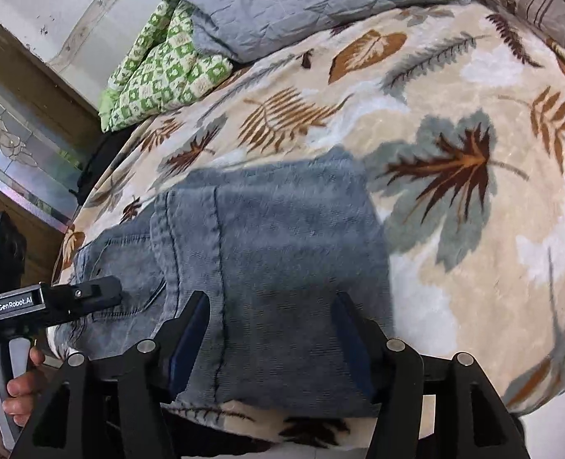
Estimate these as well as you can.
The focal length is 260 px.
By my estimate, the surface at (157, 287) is 227 mm from the camera.
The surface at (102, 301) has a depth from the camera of 200 mm.
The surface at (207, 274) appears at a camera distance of 177 mm.
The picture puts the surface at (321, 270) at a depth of 149 mm.
